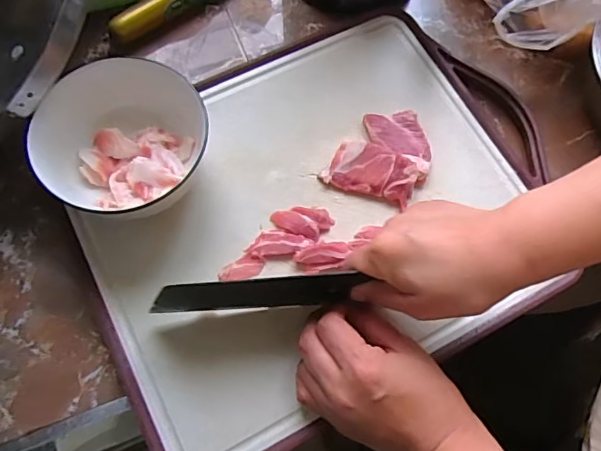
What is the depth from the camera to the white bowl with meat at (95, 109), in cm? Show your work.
Edge pixels: (25, 135), (209, 135)
Physical size parallel to the image plane ~ 14.5 cm
Size in the image = 209 - 25 = 184 px
Focal length ~ 490 px
Distance = focal length * physical size / size in the image = 490 * 14.5 / 184 = 38.6 cm
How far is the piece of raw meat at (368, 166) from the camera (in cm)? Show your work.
Edge pixels: (412, 111), (354, 193)
Physical size parallel to the image plane ~ 8.5 cm
Size in the image = sqrt((412 - 354)**2 + (193 - 111)**2) = 100 px
Distance = focal length * physical size / size in the image = 490 * 8.5 / 100 = 41.6 cm
